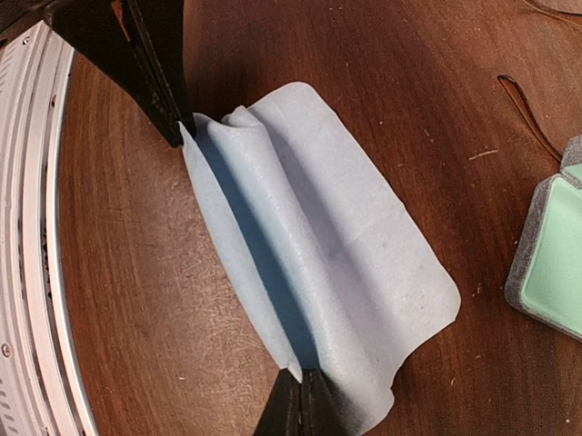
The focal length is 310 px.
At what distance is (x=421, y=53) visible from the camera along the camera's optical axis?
141 mm

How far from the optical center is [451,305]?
12.0 centimetres

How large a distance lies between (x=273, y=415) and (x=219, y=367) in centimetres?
7.4

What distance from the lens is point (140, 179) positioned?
0.488 ft

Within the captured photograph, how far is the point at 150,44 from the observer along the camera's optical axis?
8.4 cm

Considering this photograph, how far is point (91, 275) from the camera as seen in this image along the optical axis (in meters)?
0.144

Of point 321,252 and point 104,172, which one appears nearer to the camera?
point 321,252

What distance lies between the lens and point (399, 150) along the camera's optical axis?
13.5 centimetres

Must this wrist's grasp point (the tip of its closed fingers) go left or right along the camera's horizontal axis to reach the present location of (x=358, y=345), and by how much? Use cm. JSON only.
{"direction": "right", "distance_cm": 2.0}

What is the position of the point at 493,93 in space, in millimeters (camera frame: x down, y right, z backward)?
(-66, 106, -133)

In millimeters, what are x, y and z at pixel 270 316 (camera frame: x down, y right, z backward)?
(33, -8, -97)

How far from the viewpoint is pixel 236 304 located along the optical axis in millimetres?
133

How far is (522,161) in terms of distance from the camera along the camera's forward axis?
0.126 meters

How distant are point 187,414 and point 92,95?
0.662 ft

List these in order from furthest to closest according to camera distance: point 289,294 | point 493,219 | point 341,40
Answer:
point 341,40 → point 493,219 → point 289,294

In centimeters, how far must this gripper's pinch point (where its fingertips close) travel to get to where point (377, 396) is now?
2.8

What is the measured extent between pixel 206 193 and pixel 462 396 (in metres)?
0.144

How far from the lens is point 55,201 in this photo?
156 mm

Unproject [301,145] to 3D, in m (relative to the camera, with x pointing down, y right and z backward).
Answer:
(-0.032, 0.003, -0.139)

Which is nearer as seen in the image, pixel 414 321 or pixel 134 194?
pixel 414 321

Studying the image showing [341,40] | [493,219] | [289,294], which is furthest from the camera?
[341,40]

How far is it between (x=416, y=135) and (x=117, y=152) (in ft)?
0.523

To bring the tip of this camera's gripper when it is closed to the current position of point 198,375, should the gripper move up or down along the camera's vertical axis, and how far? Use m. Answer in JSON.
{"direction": "down", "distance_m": 0.022}

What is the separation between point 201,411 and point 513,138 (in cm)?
20.9

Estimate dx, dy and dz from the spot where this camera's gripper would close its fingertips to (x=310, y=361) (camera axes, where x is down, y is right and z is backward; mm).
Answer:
(-7, 3, -1)

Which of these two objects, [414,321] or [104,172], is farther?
[104,172]

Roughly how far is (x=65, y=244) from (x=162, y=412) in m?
0.112
